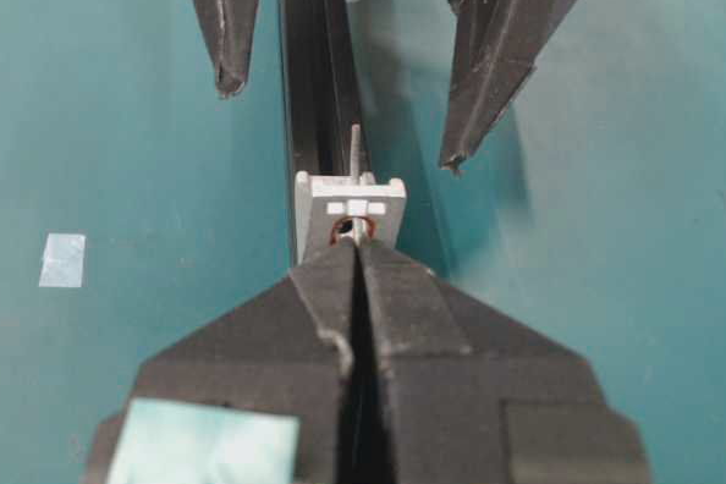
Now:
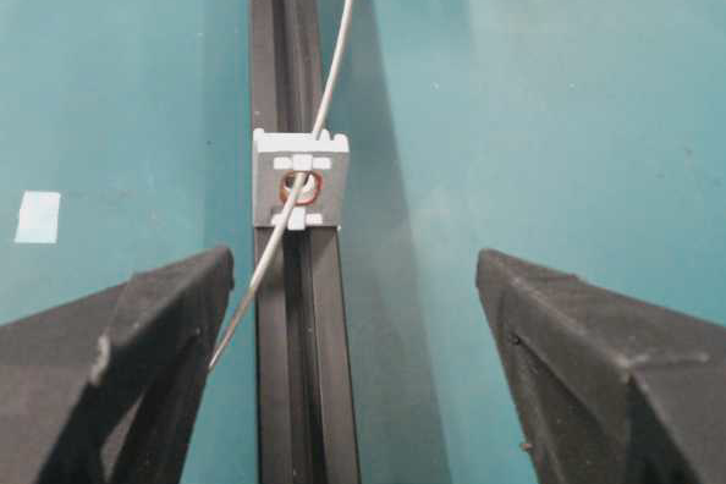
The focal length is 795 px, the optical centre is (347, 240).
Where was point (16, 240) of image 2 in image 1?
[41, 283]
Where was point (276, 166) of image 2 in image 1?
[330, 211]
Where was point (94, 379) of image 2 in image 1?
on the gripper
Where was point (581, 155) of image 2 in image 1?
[614, 200]
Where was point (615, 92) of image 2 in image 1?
[644, 136]
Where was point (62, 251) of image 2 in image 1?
[90, 296]
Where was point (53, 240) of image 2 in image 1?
[79, 284]
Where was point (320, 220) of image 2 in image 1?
hidden
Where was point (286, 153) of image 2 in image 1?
[341, 198]
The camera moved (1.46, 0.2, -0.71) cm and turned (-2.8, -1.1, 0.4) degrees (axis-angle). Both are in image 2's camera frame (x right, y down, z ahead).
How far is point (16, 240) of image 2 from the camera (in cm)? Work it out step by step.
Same point in image 1: (41, 283)
Lens distortion: small
With the camera's turn undone = (41, 283) rotated by (2.8, 1.1, -0.4) degrees = (59, 246)
Parallax in x = 59 - 16 = 43 px
Pixels from centre = 59 - 347 = -288 px
Depth = (focal length * move right - pixels from centre * move ahead) / parallax = (795 * 1.46 - (-288) * (-0.71)) / 43 = (1160.7 - 204.48) / 43 = 956.22 / 43 = 22.2 cm
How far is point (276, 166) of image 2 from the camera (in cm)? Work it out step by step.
Same point in image 1: (330, 211)
Lens distortion: small
With the camera's turn undone = (330, 211) rotated by (2.8, 1.1, -0.4) degrees = (345, 172)
Parallax in x = 345 - 276 = 69 px
Pixels from centre = 345 - 347 = -2 px
Depth = (focal length * move right - pixels from centre * move ahead) / parallax = (795 * 1.46 - (-2) * (-0.71)) / 69 = (1160.7 - 1.42) / 69 = 1159.28 / 69 = 16.8 cm
